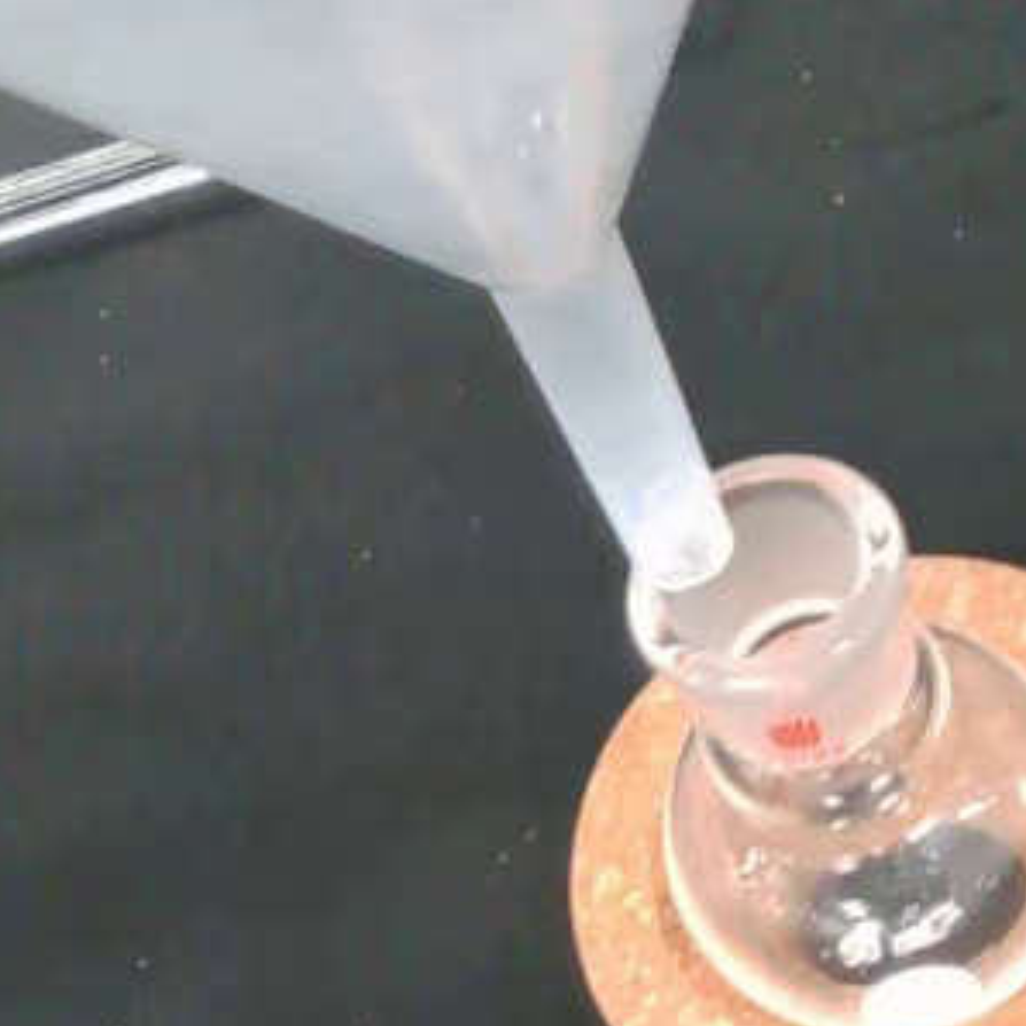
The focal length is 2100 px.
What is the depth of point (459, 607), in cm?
32.1
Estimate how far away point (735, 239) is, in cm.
33.1
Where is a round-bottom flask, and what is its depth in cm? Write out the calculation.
Pixel: (883, 817)
Endpoints: (672, 894), (976, 644)
Span in pixels = √((976 − 672)² + (894 − 644)²) = 394 px
Actual span ≈ 4.5 cm
Depth = focal length × actual span ÷ span in pixels = 2100 × 4.5 ÷ 394 = 24.0 cm
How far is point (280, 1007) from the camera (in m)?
0.303
